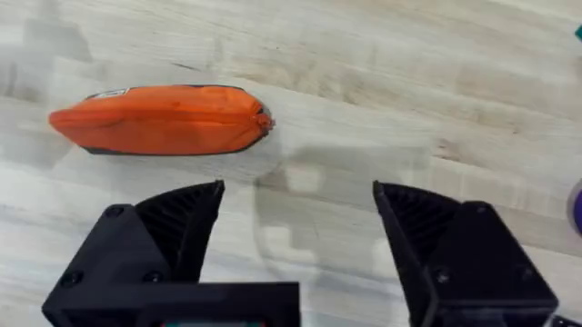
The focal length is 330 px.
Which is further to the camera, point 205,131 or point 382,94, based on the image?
point 382,94

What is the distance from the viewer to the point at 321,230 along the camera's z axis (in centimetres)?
44.3

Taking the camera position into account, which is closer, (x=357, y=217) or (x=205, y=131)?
(x=205, y=131)

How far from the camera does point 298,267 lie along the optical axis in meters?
0.441

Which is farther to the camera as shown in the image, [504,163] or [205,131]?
[504,163]

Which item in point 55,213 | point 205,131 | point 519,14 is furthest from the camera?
point 519,14

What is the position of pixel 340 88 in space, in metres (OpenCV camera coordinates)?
(0.061, -0.094, 0.447)

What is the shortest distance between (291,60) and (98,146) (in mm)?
259

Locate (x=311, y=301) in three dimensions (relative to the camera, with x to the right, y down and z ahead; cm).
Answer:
(2.2, 18.9, 44.1)

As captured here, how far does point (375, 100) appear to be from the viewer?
448mm

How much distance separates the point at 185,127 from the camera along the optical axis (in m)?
0.358

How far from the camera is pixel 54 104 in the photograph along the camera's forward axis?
431 millimetres

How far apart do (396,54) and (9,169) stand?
528 mm

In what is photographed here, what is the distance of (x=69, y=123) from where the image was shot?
1.149ft

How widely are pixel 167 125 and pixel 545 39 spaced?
1.669 ft

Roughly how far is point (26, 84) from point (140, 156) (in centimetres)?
17.3

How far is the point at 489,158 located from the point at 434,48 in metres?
0.168

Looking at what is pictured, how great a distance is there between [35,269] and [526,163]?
0.664m

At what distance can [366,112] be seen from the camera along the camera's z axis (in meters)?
0.448

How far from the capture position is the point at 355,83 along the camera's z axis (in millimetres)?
448

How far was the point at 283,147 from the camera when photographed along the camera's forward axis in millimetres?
442

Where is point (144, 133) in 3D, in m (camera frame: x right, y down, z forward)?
(-0.162, -0.026, 0.357)

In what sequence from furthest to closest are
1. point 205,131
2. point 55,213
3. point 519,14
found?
point 519,14
point 55,213
point 205,131
